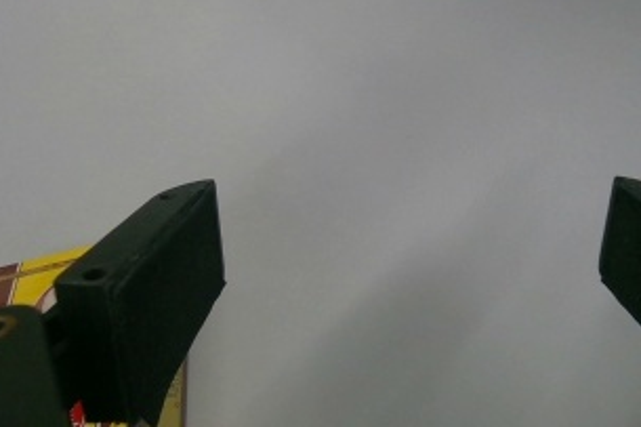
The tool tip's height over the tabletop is 43 millimetres.
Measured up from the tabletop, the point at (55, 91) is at 0 millimetres.
